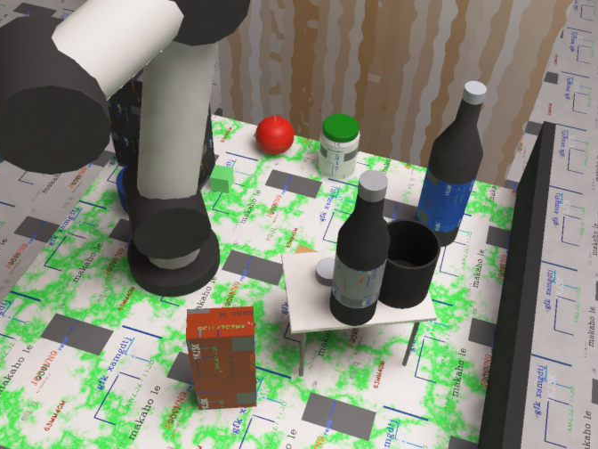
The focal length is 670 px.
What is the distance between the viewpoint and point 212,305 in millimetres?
1019

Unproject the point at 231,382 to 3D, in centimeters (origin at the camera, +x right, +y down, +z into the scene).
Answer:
(-8.6, 20.2, 85.5)

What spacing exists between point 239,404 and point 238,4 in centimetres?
51.7

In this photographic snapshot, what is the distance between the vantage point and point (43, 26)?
2.150 ft

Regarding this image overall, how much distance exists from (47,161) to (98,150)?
4.9 cm

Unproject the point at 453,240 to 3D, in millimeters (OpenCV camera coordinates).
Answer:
(260, 28, 1113)

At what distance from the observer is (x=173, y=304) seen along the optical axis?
3.341 ft

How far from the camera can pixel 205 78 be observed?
78.5 cm

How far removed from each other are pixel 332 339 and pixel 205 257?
9.21 inches

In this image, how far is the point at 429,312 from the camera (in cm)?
85.6

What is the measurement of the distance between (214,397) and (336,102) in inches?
36.27

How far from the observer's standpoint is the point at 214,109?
7.662ft

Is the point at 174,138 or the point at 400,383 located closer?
the point at 174,138

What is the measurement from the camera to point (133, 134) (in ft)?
3.707

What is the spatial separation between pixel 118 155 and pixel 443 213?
57.2 centimetres

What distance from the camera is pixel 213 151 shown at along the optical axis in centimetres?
117.6

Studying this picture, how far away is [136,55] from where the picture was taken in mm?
673

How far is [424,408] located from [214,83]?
1760 millimetres

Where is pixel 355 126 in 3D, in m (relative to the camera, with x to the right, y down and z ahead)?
(0.097, -0.169, 1.144)
